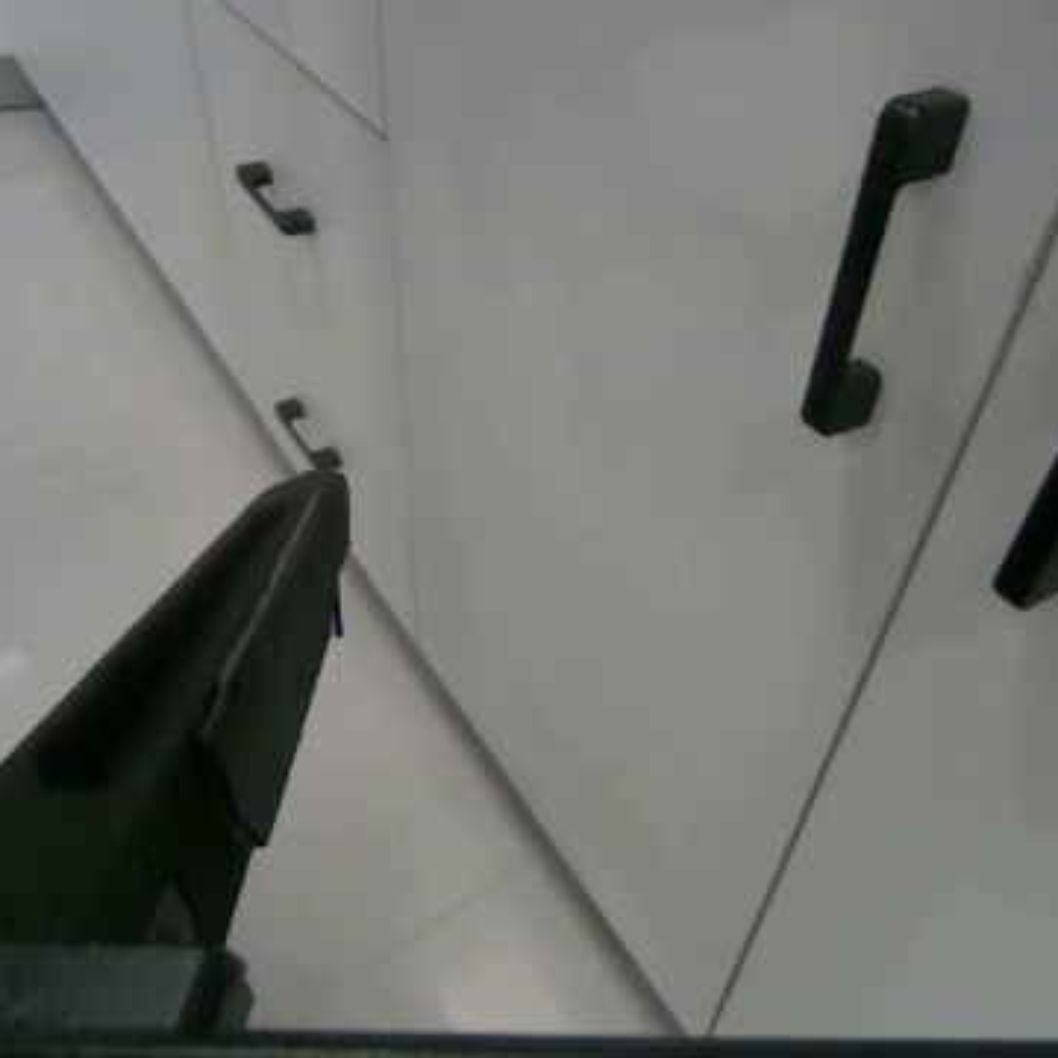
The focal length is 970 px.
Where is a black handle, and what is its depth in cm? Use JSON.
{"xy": [921, 119], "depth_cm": 24.3}
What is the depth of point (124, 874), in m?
0.073
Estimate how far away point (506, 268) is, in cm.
47.9
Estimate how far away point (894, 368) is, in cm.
29.8
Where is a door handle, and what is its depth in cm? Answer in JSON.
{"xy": [292, 221], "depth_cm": 69.1}
